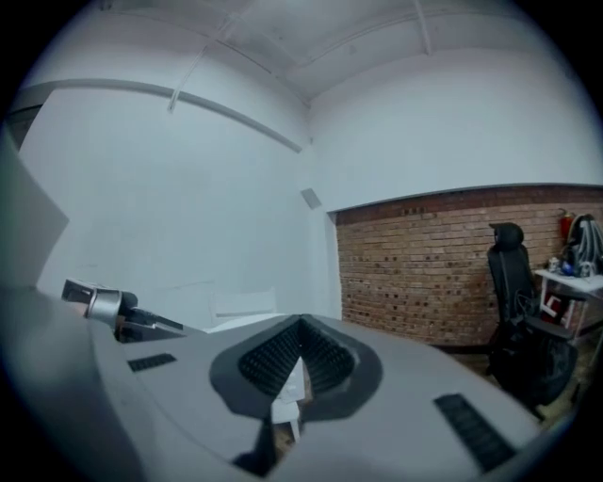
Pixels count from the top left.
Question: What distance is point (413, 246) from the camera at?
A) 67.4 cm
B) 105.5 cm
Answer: B)

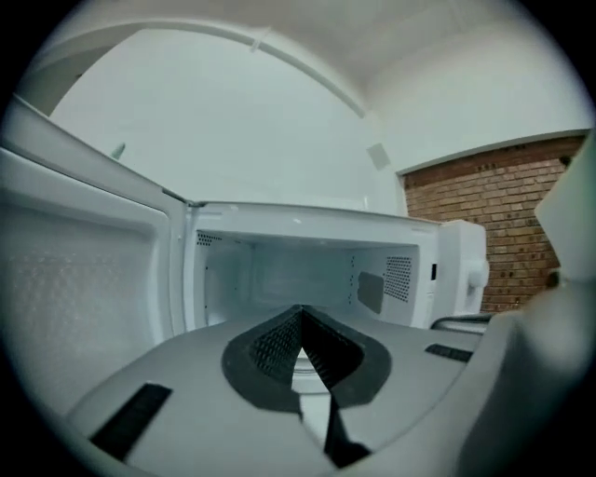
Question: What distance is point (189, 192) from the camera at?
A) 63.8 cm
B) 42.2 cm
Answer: B)

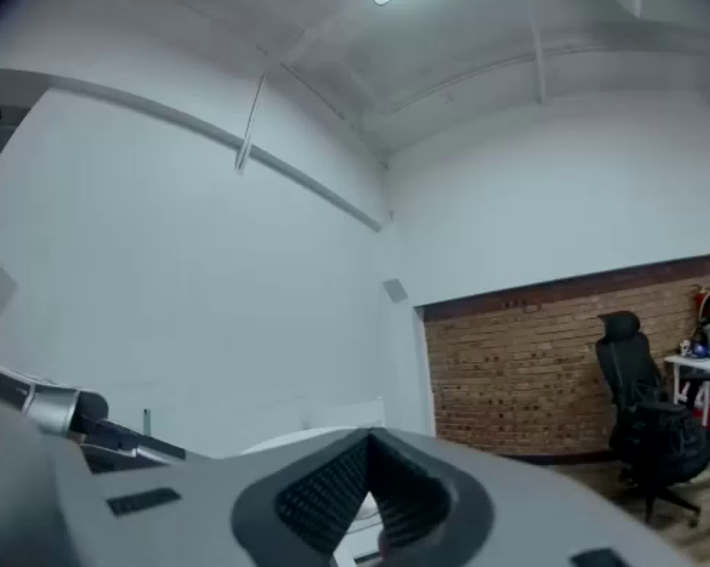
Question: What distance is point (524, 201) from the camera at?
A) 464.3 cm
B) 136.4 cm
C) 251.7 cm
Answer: B)

